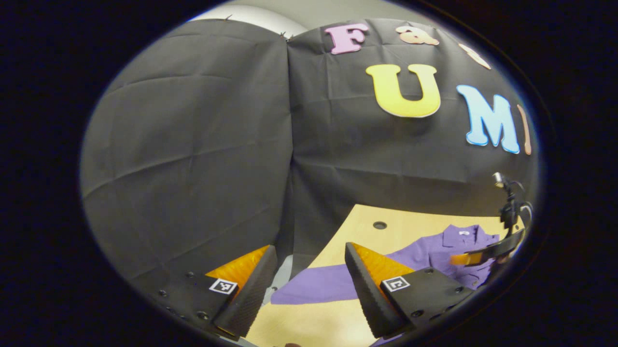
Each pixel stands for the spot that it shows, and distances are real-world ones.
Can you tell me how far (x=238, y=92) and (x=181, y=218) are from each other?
26.14 inches

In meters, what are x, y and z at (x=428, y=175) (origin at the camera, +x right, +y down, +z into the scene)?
(0.538, -0.014, 0.539)

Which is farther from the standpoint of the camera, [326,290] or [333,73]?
[333,73]

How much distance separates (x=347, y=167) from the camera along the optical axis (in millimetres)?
762

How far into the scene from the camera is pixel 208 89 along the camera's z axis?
44.1 cm

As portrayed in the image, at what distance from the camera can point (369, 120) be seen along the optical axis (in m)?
0.646

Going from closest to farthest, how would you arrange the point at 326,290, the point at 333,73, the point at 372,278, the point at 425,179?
the point at 372,278 → the point at 326,290 → the point at 425,179 → the point at 333,73

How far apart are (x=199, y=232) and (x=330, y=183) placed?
0.700m

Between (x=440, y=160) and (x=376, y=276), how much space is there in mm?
706

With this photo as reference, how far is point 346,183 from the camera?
784mm

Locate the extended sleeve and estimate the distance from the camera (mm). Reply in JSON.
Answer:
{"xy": [314, 289], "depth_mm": 284}

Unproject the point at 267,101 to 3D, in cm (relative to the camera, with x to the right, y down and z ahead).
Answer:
(-22.4, -47.6, 72.9)

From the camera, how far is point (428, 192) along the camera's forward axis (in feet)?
1.793

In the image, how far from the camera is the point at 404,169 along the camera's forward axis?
60.3 cm

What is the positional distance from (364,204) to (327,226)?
1.047ft

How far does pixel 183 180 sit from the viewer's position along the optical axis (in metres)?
0.424

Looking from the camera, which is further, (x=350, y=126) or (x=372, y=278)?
(x=350, y=126)

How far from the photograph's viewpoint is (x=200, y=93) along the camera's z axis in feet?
1.359
